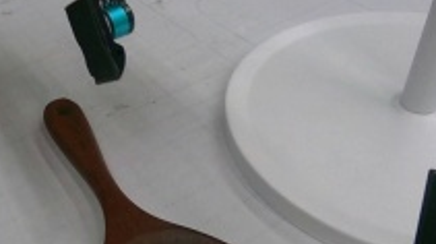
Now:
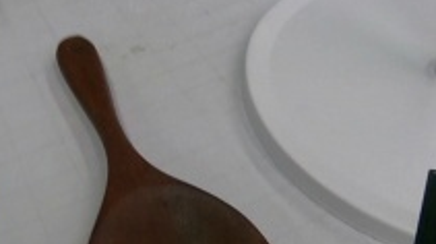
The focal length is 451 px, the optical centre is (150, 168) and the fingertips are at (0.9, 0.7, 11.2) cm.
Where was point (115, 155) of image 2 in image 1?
[111, 207]
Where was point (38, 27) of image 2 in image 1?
[23, 94]
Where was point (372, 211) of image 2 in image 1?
[365, 237]
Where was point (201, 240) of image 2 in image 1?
out of view
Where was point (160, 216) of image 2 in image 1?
out of view
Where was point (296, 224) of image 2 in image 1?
out of view
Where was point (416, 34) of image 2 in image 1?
[377, 71]
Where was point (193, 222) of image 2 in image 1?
out of view
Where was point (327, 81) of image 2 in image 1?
[303, 120]
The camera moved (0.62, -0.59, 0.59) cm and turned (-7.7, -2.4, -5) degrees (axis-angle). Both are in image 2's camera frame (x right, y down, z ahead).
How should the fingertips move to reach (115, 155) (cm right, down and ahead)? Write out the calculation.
In image 1: (111, 207)
Lens distortion: small
With the camera's turn undone = (111, 207) rotated by (7.7, 2.4, 5) degrees = (129, 144)
Shift in x = 129 − 115 = 14 px
Pixels from centre = 129 − 150 = -21 px
Depth = (focal length × move right − pixels from centre × move ahead) ÷ shift = (451 × 0.62 − (-21) × 0.59) ÷ 14 = (279.62 − (-12.39)) ÷ 14 = 292.01 ÷ 14 = 20.9 cm
Right of the camera = (x − centre x) × depth ÷ focal length = (115 − 150) × 20.9 ÷ 451 = -1.6 cm
Down from the camera = (y − centre y) × depth ÷ focal length = (155 − 168) × 20.9 ÷ 451 = -0.6 cm
Offset = (right, down, depth) − fingertips = (-1.6, -0.6, 20.9) − (0.9, 0.7, 11.2) = (-2.5, -1.3, 9.7) cm
Between the fingers? no
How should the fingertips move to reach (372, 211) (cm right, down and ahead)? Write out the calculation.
In image 1: (365, 237)
Lens distortion: small
With the camera's turn undone = (365, 237) rotated by (7.7, 2.4, 5) degrees = (381, 196)
Shift in y = 196 − 211 = -15 px
Pixels from centre = 196 − 168 = 28 px
Depth = (focal length × move down − pixels from centre × move ahead) ÷ shift = (451 × (-0.59) − 28 × 0.59) ÷ (-15) = (-266.09 − 16.52) ÷ (-15) = -282.61 ÷ (-15) = 18.8 cm
Right of the camera = (x − centre x) × depth ÷ focal length = (372 − 150) × 18.8 ÷ 451 = 9.3 cm
Down from the camera = (y − centre y) × depth ÷ focal length = (211 − 168) × 18.8 ÷ 451 = 1.8 cm
Offset = (right, down, depth) − fingertips = (9.3, 1.8, 18.8) − (0.9, 0.7, 11.2) = (8.4, 1.1, 7.6) cm
Between the fingers? no
